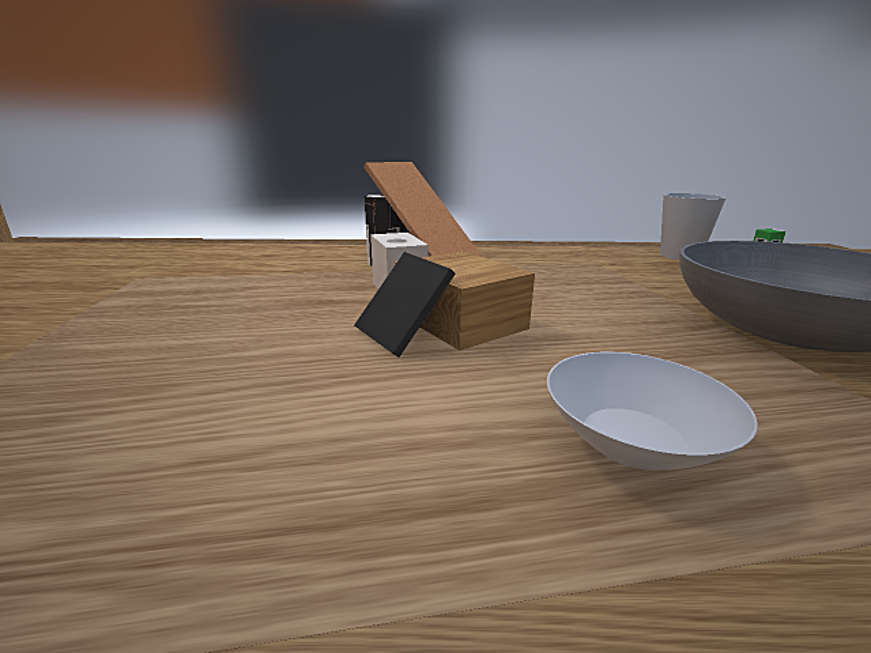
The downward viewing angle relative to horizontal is 23°.
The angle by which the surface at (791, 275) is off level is 52°.
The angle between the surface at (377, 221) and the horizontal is 90°.
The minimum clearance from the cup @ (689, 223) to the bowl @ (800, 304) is 0.14 m.
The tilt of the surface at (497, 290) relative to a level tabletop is 90°.
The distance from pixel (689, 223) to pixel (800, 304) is 0.32 m.
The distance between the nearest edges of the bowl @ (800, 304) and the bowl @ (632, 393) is 0.11 m.
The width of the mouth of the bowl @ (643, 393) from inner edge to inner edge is 0.09 m.
